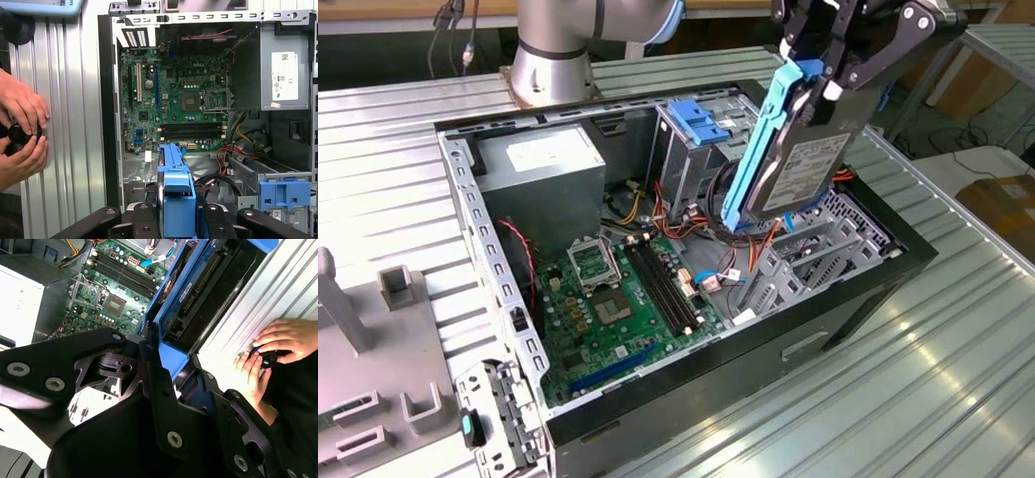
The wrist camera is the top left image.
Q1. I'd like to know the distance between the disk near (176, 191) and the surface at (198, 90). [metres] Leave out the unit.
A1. 0.355

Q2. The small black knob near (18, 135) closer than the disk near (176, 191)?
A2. no

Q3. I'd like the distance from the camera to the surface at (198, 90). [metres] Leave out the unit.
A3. 0.454

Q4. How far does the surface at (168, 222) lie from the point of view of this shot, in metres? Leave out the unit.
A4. 0.126

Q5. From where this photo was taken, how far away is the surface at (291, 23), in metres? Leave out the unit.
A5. 0.300

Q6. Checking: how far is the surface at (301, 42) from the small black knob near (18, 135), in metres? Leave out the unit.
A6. 0.575

